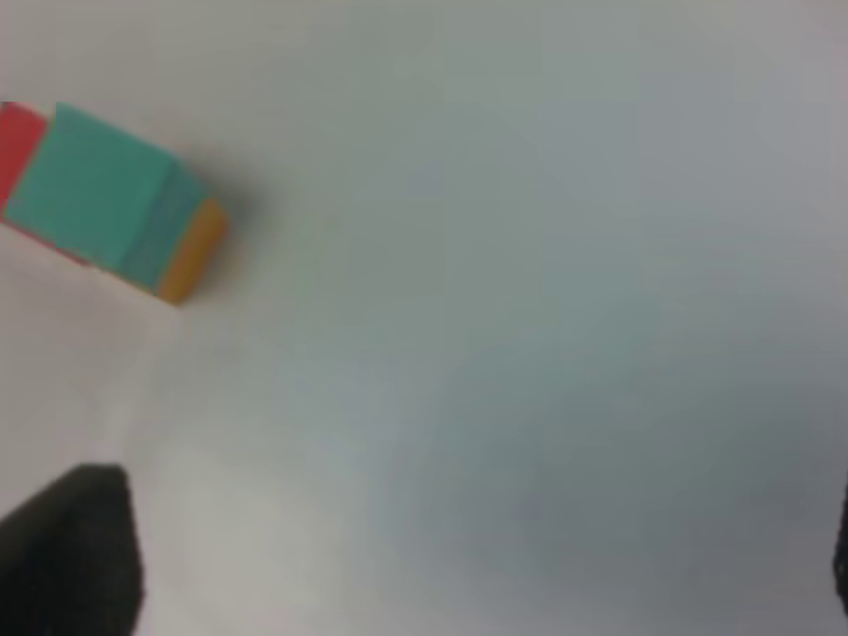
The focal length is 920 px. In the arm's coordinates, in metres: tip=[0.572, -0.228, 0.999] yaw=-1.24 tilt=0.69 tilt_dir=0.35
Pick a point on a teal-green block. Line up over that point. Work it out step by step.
Teal-green block: at (85, 195)
Going straight down, the gripper lands at: (438, 537)
Offset right in the picture ≈ -0.114 m
Offset up in the picture ≈ 0.103 m
Picture right, in the arm's axes = (cos(yaw), sin(yaw)) = (cos(-1.24), sin(-1.24)) = (0.325, -0.946)
Picture up, in the arm's axes = (-sin(yaw), cos(yaw)) = (0.946, 0.325)
Move = offset right × picture right + offset up × picture up = -0.114 × (0.325, -0.946) + 0.103 × (0.946, 0.325) = (0.060, 0.141) m
Goal = tip + move = (0.572, -0.228) + (0.060, 0.141) = (0.632, -0.087) m
Distance to move = √(0.060² + 0.141²) = 0.153 m
Already lined up (within 0.02 m)? 0.153 ≥ 0.02, so no
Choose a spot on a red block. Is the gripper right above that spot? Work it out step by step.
Red block: at (0, 157)
Going straight down, the gripper lands at: (438, 537)
Offset right in the picture ≈ -0.157 m
Offset up in the picture ≈ 0.130 m
Picture right, in the arm's axes = (cos(yaw), sin(yaw)) = (cos(-1.24), sin(-1.24)) = (0.325, -0.946)
Picture up, in the arm's axes = (-sin(yaw), cos(yaw)) = (0.946, 0.325)
Move = offset right × picture right + offset up × picture up = -0.157 × (0.325, -0.946) + 0.130 × (0.946, 0.325) = (0.072, 0.191) m
Goal = tip + move = (0.572, -0.228) + (0.072, 0.191) = (0.644, -0.037) m
Distance to move = √(0.072² + 0.191²) = 0.204 m
Lined up (within 0.02 m)? 0.204 ≥ 0.02, so no
